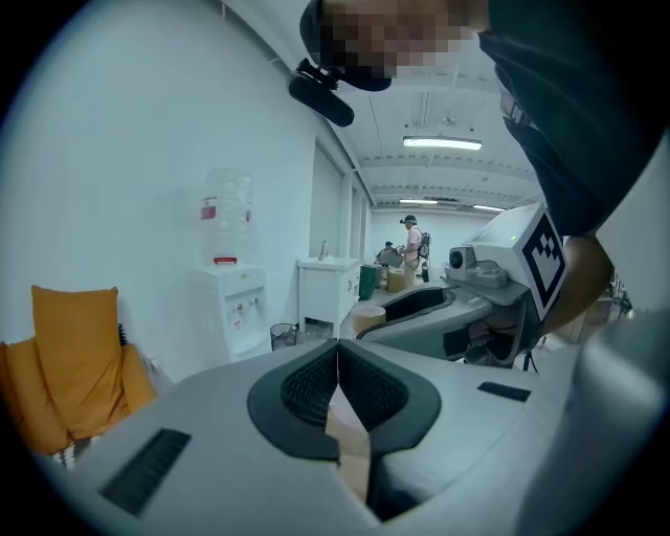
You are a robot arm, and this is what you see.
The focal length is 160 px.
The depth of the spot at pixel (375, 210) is 212.2 in.
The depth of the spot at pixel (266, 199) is 47.5 in.
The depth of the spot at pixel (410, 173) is 140.0 in.
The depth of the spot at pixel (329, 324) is 79.2 in.
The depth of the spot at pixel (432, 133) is 76.9 in.
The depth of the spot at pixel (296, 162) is 59.1 in.
